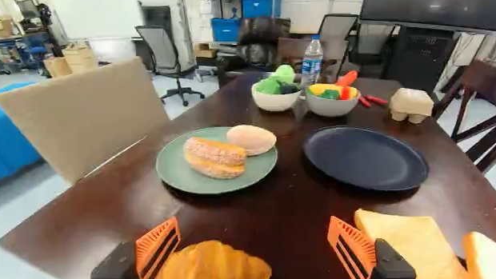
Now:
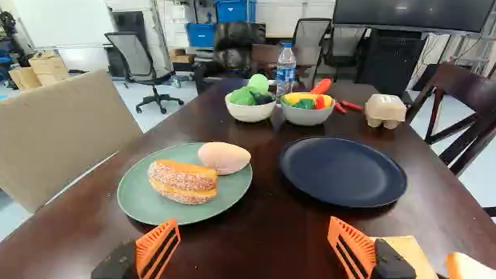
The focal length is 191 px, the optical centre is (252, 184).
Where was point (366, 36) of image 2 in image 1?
[394, 33]
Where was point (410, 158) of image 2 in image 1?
[433, 150]
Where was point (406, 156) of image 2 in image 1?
[429, 148]
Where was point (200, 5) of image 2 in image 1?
[226, 0]
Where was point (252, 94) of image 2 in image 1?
[278, 83]
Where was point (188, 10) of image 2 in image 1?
[214, 5]
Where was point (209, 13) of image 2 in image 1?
[234, 8]
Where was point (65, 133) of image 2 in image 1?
[104, 115]
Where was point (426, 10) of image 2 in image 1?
[461, 9]
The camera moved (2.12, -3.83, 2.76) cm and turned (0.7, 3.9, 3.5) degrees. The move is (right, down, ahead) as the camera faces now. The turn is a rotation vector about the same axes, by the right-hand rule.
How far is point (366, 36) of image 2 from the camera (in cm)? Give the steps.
Match in image 1: (394, 33)
Lens distortion: small
Without the rotation = (394, 33) rotated by (-0.7, -3.9, -3.5) degrees = (365, 36)
Shift in x = 365 - 366 = -1 px, too small to triangulate
Depth by eye ≈ 260.3 cm
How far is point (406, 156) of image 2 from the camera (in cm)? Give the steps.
Match in image 1: (429, 148)
Lens distortion: small
Without the rotation = (429, 148) rotated by (-0.7, -3.9, -3.5) degrees = (404, 143)
Shift in y = 143 - 156 = -13 px
Pixels from centre = 143 - 184 = -41 px
Depth = (focal length · move down - pixels from centre · move ahead) / shift = (191 · (-3.83) - (-41) · 2.76) / (-13) = (-731.53 - (-113.16)) / (-13) = -618.37 / (-13) = 47.6 cm
